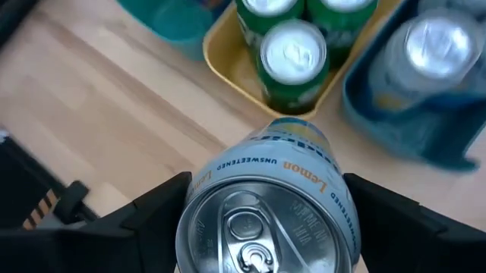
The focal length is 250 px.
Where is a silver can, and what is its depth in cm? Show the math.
Location: (424, 63)
Endpoints: (407, 22), (439, 93)
Apparent size = √((439 - 407)² + (93 - 22)²) = 78 px
True size ≈ 6.4 cm
Distance from the camera = focal length · true size / apparent size = 250 · 6.4 / 78 = 20.5 cm
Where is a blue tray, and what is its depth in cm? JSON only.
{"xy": [429, 136], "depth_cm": 29.0}
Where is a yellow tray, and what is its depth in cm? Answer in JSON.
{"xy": [226, 56], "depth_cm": 30.8}
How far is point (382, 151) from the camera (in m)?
0.297
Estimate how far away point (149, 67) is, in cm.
34.8
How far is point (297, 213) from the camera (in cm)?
7.2
